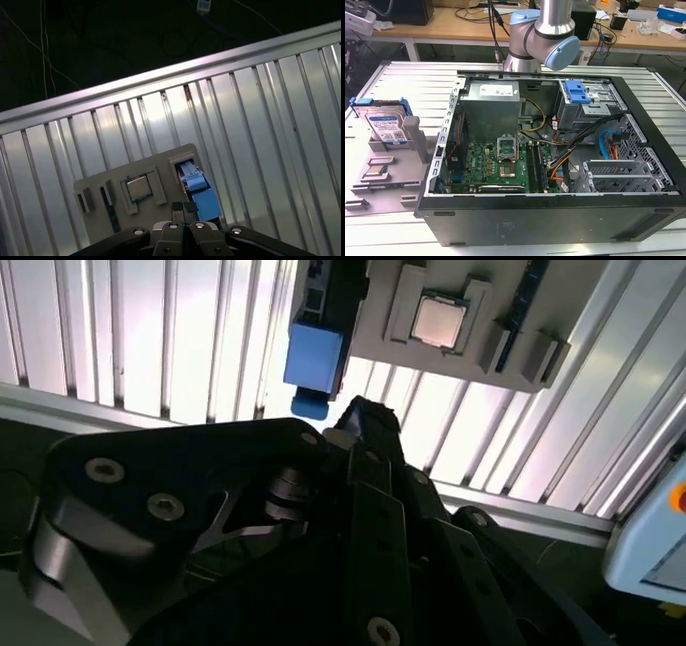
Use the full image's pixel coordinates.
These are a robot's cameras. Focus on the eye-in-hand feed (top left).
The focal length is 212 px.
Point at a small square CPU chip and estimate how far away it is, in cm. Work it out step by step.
Location: (139, 188)
Edge pixels: (135, 177), (143, 197)
Span in the image = sqrt((143 - 135)^2 + (197 - 177)^2) = 22 px
Physical span ≈ 3.3 cm
Depth = focal length * physical span / span in the image = 212 * 3.3 / 22 = 31.8 cm
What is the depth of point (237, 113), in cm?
35.6
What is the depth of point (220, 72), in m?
0.357
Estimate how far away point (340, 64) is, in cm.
36.2
